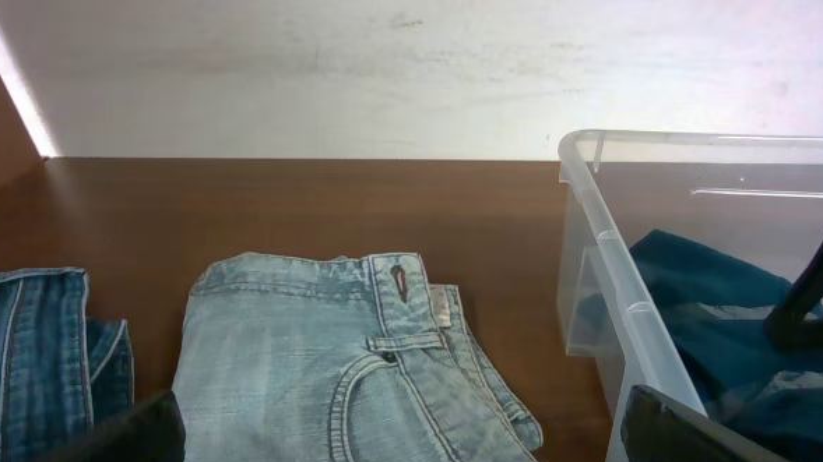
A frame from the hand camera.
<question>lateral delta fingertips to the container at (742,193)
Answer in centimeters. Number only. Count right as positive.</question>
<answer>23.9</answer>
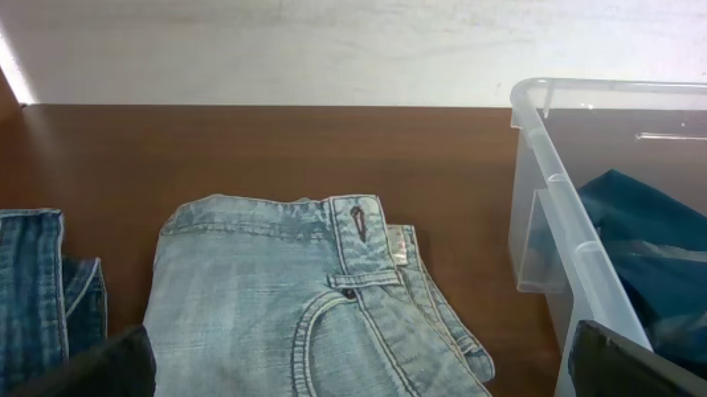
<question>lateral delta fingertips to the container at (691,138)
Answer in centimeters. Number only. Positive means right.</question>
<answer>24.4</answer>
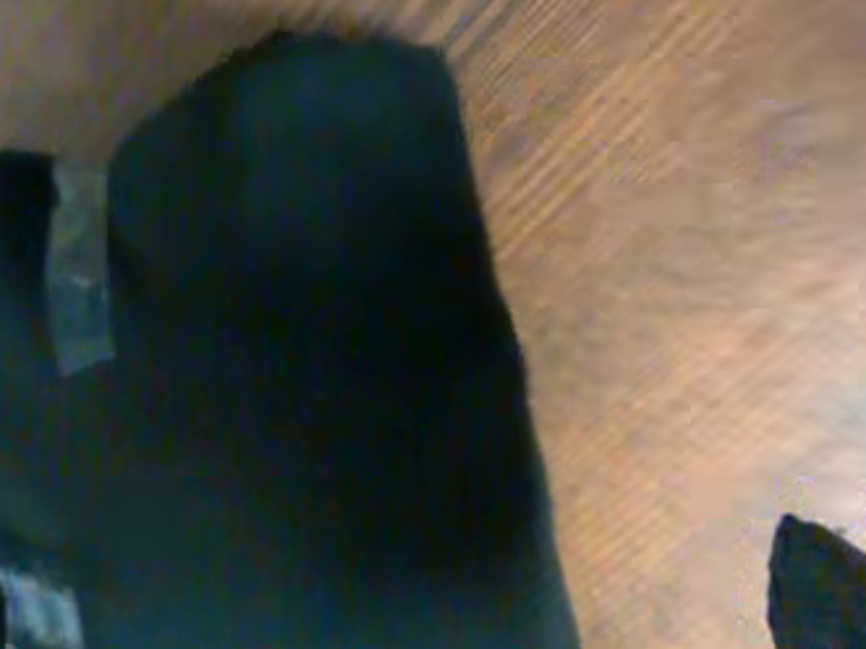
<question>lateral delta fingertips to the dark garment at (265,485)
Answer in centimeters. Number only. Count right as positive.</question>
<answer>-1.5</answer>
